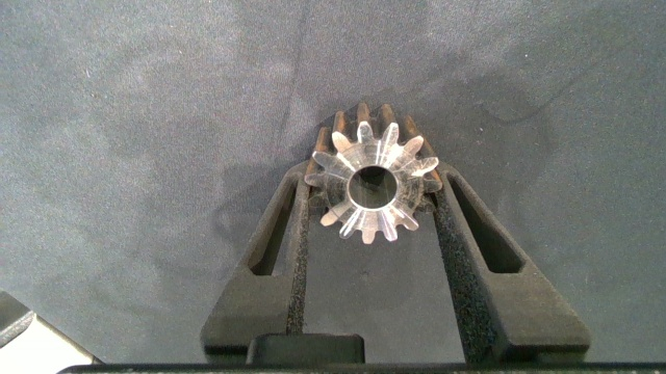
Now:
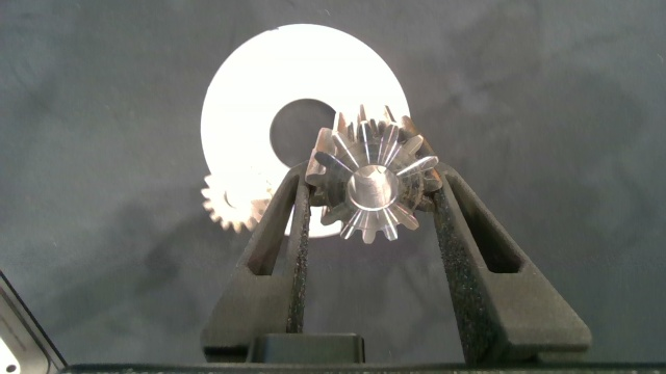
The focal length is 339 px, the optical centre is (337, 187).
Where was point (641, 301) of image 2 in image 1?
out of view
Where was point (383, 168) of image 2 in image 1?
moved
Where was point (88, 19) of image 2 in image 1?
out of view
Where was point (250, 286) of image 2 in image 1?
on the gripper
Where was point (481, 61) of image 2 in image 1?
out of view
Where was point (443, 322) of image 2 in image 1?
[615, 43]
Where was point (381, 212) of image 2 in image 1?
moved
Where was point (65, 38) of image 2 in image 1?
out of view
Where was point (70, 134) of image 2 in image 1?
out of view
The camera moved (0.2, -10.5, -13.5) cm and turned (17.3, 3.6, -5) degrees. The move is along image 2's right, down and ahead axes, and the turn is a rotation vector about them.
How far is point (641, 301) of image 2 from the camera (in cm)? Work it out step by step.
In image 1: out of view, so can't triangulate
Depth ≈ 24.7 cm
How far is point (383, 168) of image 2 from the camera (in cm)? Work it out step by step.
In image 1: it moved, so can't triangulate
Depth ≈ 10.3 cm
